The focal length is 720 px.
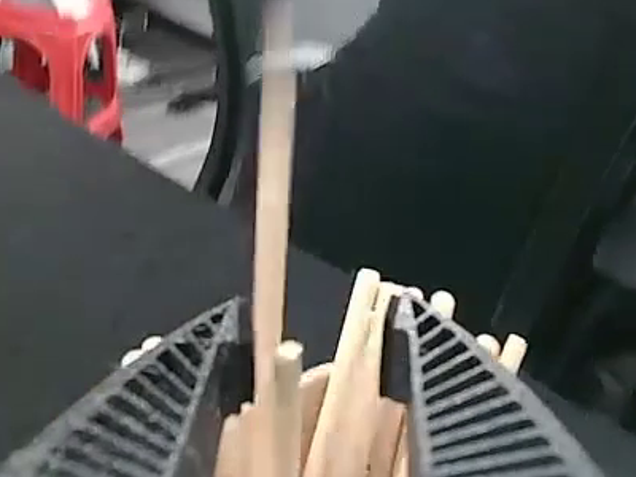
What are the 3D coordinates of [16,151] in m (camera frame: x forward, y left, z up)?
(0.483, 0.204, 0.059)

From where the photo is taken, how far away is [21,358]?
13.98 inches

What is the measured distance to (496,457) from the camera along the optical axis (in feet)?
0.30

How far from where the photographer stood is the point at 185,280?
419 mm

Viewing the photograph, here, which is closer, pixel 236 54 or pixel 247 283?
pixel 247 283

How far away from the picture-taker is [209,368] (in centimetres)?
11.0

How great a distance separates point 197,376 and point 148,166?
0.41 m

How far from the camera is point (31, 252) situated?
1.356ft

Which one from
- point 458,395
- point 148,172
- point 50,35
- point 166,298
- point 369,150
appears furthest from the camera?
point 50,35

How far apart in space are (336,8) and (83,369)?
13.77 inches

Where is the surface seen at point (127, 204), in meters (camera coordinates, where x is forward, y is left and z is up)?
(0.463, 0.122, 0.022)

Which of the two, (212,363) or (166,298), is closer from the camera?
(212,363)

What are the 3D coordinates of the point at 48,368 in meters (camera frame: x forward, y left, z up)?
(0.354, 0.131, -0.063)

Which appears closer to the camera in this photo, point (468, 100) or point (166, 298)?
point (166, 298)

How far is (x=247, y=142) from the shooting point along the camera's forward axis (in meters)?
0.68

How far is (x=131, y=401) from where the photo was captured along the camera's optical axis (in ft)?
0.33

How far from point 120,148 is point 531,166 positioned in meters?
0.31

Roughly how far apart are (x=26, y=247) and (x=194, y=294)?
0.333ft

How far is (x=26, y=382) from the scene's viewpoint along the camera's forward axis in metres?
0.34

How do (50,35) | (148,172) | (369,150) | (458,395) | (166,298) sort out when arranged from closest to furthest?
(458,395) < (166,298) < (148,172) < (369,150) < (50,35)

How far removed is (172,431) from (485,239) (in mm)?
546

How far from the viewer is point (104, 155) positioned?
49.9 centimetres

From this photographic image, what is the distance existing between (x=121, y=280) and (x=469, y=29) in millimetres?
306
